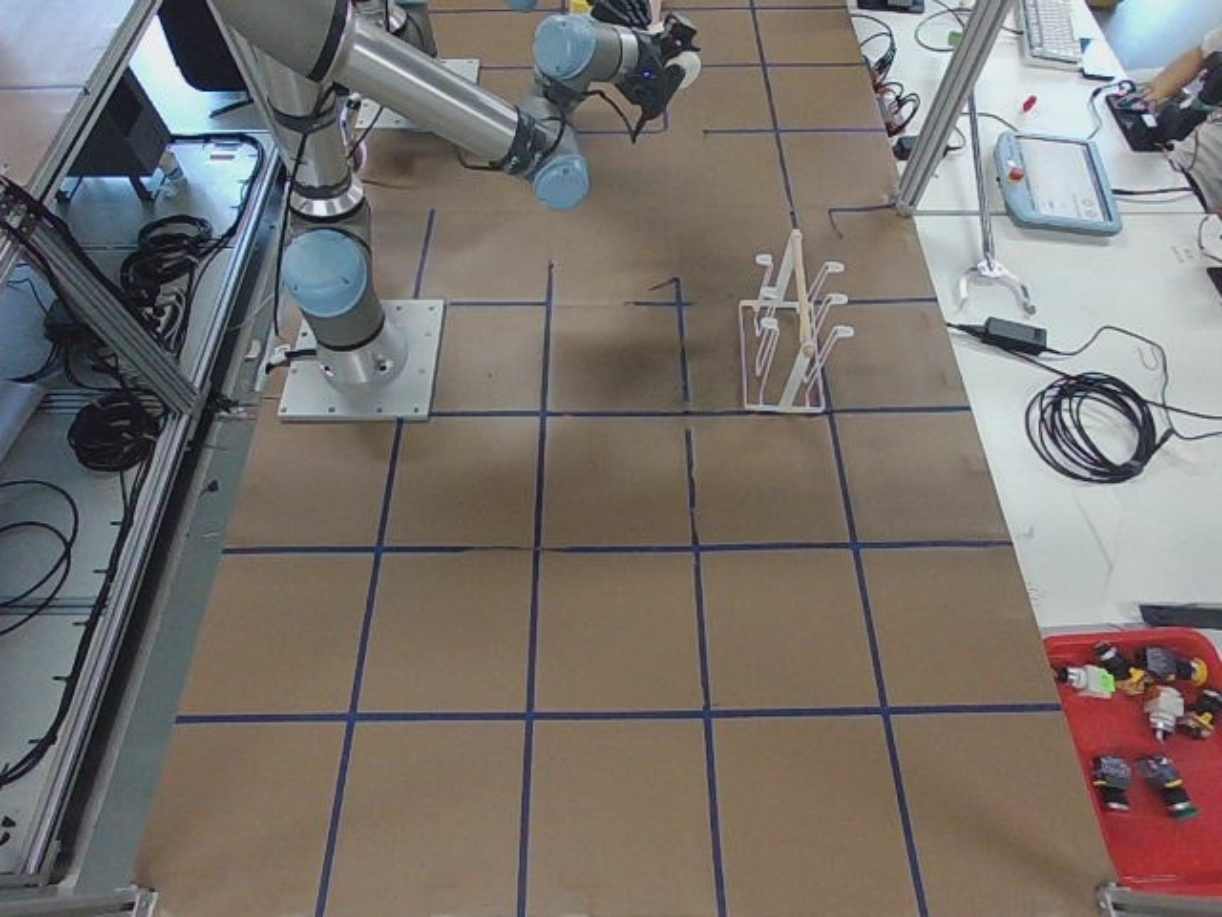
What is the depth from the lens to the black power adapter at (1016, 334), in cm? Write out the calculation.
Physical span ≈ 11.0 cm
Edge pixels: (986, 328), (1047, 340)
Span in pixels = √((1047 − 986)² + (340 − 328)²) = 62 px
Focal length ≈ 700 px
Distance from the camera = focal length × physical span / span in pixels = 700 × 11.0 / 62 = 124.2 cm
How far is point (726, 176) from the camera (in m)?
1.463
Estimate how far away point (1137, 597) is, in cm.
108.3
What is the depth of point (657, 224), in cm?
140.1
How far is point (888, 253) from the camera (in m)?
1.351
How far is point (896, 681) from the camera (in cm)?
95.9
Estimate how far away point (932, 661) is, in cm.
97.4
